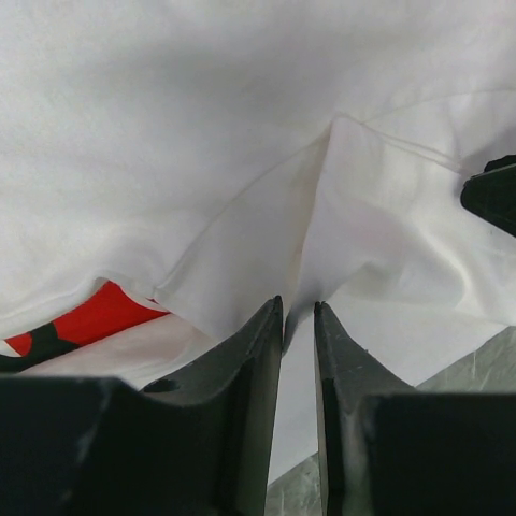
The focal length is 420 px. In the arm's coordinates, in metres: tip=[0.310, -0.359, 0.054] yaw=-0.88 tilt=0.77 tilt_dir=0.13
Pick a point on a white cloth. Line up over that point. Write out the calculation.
White cloth: pixel (163, 155)
Going straight down, the gripper lands at: (267, 287)
Gap right in the image ≈ -0.038 m
Gap up in the image ≈ 0.053 m
Image right, in the arm's axes = (cos(yaw), sin(yaw)) = (cos(-0.88), sin(-0.88)) = (0.637, -0.771)
Image up, in the arm's axes = (-sin(yaw), cos(yaw)) = (0.771, 0.637)
Move = gap right × image right + gap up × image up = -0.038 × (0.637, -0.771) + 0.053 × (0.771, 0.637) = (0.017, 0.063) m
Target = tip + move = (0.310, -0.359) + (0.017, 0.063) = (0.327, -0.296) m
Length of the move = √(0.017² + 0.063²) = 0.065 m
Lined up to begin with (within 0.02 m)? 0.065 ≥ 0.02, so no
